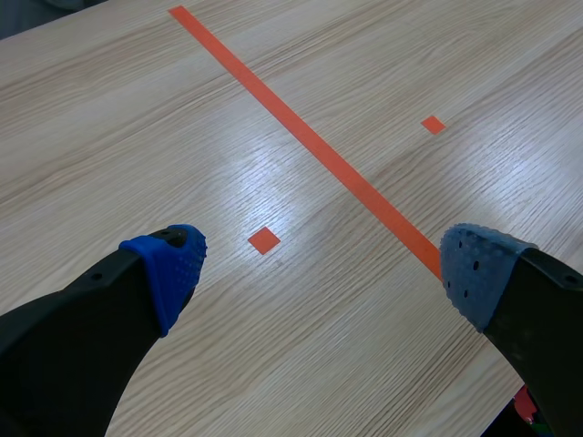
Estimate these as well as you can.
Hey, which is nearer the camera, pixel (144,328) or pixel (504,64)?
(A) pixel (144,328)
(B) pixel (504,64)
A
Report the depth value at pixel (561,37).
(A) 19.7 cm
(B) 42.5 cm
B
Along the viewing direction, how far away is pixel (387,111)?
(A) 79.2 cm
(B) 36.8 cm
B
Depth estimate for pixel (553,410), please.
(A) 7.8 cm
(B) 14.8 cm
A
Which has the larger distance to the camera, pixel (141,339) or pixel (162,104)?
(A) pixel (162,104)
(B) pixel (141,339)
A
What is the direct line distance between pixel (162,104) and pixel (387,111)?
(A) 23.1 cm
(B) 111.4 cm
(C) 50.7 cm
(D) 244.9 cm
A
